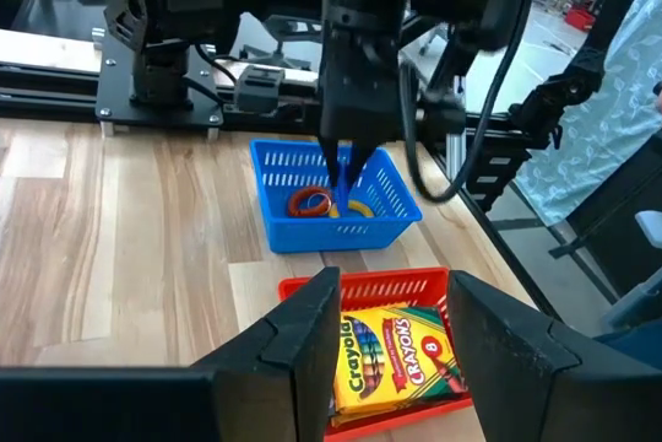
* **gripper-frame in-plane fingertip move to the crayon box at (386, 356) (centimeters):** 1 right; 14 down
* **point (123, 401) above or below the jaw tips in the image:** below
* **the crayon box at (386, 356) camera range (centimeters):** 29
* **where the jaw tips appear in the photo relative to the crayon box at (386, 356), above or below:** above
